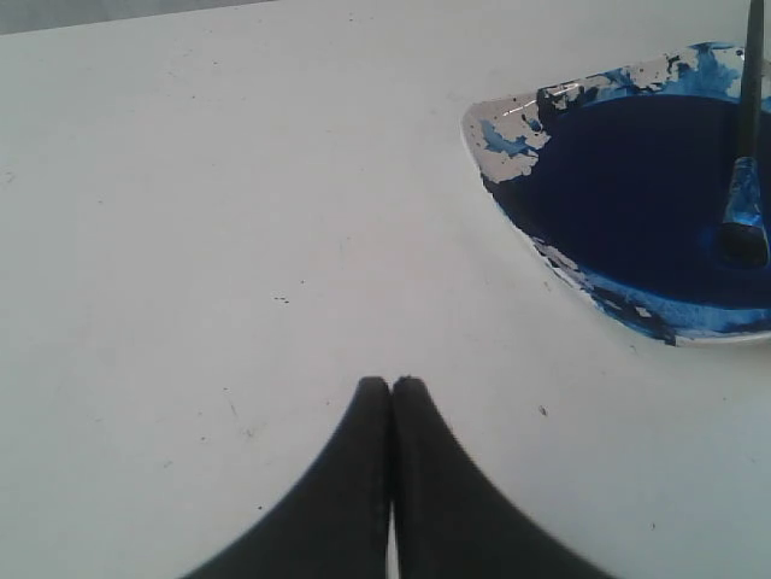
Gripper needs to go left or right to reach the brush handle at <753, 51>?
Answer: right
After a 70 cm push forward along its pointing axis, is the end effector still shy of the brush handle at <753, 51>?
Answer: no
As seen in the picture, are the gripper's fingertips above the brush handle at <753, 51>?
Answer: no
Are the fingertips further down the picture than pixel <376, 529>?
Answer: no
